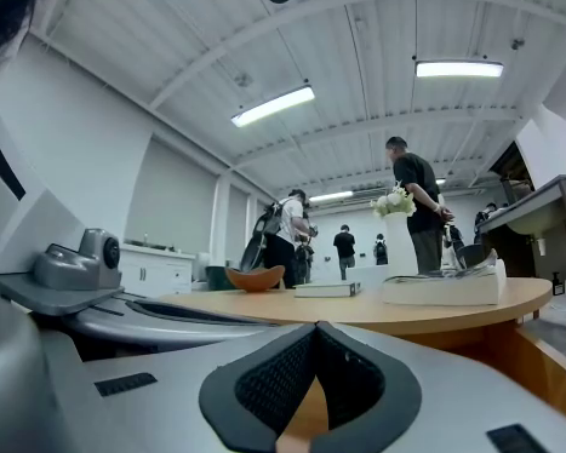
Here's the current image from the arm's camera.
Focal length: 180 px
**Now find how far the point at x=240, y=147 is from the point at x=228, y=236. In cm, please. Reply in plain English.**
The vector from the point at x=228, y=236 to the point at x=240, y=147 has a length of 179.4 centimeters.

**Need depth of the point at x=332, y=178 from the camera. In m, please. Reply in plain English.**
The point at x=332, y=178 is at a depth of 4.365 meters.

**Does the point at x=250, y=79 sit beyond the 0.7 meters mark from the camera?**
yes

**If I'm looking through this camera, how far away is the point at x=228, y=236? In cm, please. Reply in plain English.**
The depth of the point at x=228, y=236 is 380.8 centimeters.

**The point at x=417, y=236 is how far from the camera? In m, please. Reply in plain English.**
In this image, the depth of the point at x=417, y=236 is roughly 1.024 meters.

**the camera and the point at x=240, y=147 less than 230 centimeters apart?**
no

